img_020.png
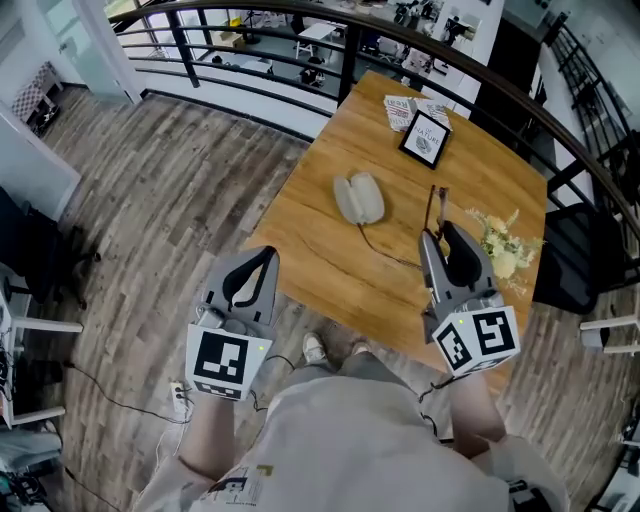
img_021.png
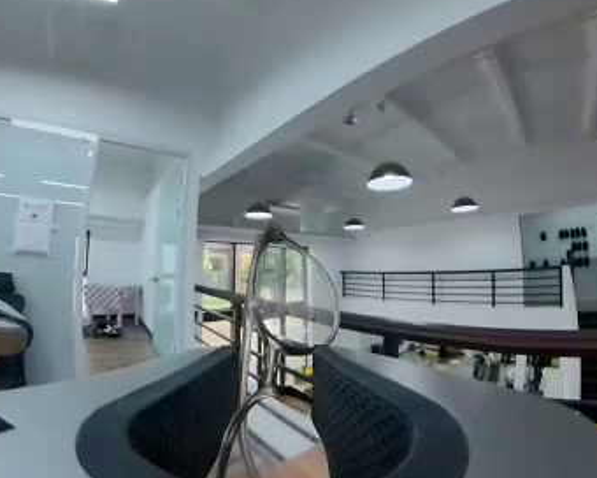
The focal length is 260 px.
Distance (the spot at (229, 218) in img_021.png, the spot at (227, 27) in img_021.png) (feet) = 12.8
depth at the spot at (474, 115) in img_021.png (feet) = 12.6
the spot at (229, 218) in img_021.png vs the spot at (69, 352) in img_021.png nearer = spot at (69, 352) in img_021.png
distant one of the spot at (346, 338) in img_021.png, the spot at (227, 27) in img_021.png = spot at (346, 338) in img_021.png
